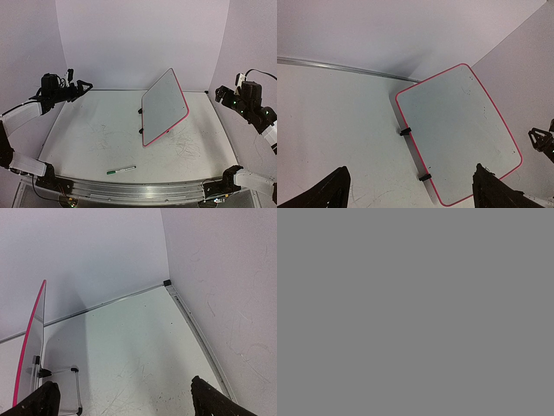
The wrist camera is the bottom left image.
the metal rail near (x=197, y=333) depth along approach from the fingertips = 31 cm
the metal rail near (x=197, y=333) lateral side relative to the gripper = right
